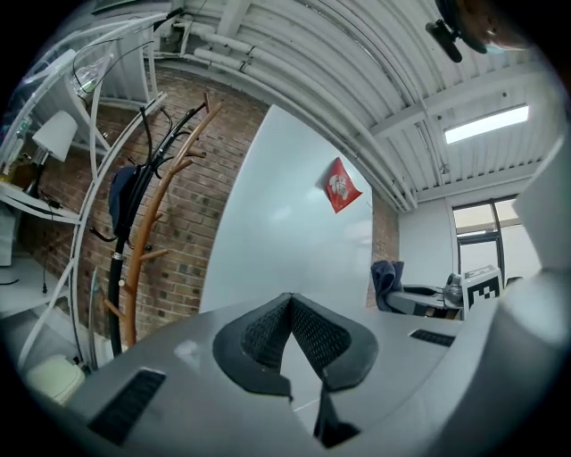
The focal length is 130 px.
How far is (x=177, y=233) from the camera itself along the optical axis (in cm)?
62.1

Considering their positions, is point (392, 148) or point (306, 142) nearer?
point (306, 142)

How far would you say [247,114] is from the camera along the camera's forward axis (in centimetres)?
92.9

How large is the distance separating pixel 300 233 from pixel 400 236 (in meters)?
3.11

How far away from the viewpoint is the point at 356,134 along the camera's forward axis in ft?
4.93

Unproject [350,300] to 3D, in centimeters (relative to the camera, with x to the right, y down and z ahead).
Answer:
(19.0, 22.5, 37.0)

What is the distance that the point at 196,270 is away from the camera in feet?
2.14

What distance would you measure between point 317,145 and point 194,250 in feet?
2.54

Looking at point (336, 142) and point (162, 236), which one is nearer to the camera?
point (162, 236)

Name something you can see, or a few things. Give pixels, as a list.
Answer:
- wooden coat rack (147, 224)

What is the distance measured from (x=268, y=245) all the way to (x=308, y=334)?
18.0 centimetres

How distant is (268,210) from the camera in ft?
0.84

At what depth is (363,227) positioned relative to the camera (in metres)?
0.45

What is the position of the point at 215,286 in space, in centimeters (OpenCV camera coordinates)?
(-11.7, 9.4, 19.0)

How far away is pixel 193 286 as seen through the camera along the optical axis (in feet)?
2.06

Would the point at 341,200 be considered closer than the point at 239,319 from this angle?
No

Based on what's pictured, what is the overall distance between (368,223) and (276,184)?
399mm

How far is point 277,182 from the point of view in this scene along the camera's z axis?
0.890ft
